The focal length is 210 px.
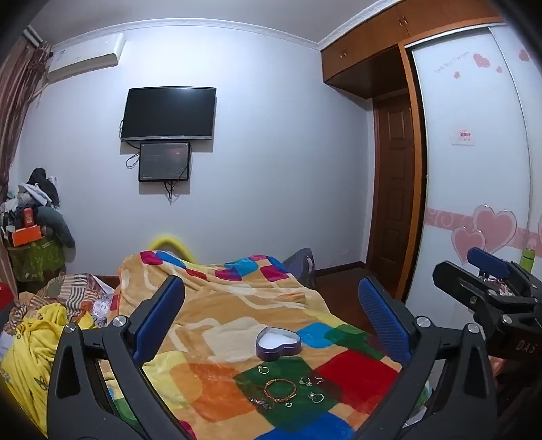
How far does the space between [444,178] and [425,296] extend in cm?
72.2

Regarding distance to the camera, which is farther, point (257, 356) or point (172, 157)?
point (172, 157)

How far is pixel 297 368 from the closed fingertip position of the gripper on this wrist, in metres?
0.338

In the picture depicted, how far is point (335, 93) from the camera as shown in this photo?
5.978 feet

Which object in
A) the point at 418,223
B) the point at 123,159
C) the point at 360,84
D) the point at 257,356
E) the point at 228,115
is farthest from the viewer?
the point at 360,84

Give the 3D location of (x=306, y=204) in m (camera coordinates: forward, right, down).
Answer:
(1.877, 0.319, -0.121)

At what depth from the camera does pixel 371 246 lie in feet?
7.063

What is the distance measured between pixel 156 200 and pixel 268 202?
90.4cm

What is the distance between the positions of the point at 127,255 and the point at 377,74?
261.9 cm

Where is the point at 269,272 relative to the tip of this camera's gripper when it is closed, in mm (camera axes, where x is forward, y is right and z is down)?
(820, -10, 219)

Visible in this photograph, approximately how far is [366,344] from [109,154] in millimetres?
1834

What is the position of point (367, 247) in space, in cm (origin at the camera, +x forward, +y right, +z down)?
(221.5, 110.5, 34.3)

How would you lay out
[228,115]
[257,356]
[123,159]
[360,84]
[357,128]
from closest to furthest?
[257,356] → [123,159] → [228,115] → [360,84] → [357,128]

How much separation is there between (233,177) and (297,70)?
123.7 centimetres

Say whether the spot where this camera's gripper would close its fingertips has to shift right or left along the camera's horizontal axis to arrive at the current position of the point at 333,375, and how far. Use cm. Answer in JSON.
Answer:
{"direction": "right", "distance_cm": 12.1}

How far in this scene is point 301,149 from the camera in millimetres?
1772

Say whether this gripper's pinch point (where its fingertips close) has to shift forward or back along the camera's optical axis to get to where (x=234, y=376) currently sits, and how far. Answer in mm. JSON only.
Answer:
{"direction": "forward", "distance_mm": 176}

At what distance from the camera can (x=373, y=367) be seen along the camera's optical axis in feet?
1.007

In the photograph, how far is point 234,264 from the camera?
100.5 centimetres

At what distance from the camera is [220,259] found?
65.14 inches

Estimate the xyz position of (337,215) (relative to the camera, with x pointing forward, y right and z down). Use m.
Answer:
(2.047, 0.673, -0.032)

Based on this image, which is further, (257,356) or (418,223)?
(418,223)

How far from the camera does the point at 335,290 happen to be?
70.47 inches

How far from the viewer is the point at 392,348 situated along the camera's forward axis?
2.65 inches

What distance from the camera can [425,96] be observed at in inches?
33.81

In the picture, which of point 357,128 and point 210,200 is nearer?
point 210,200

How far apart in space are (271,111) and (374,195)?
1392 millimetres
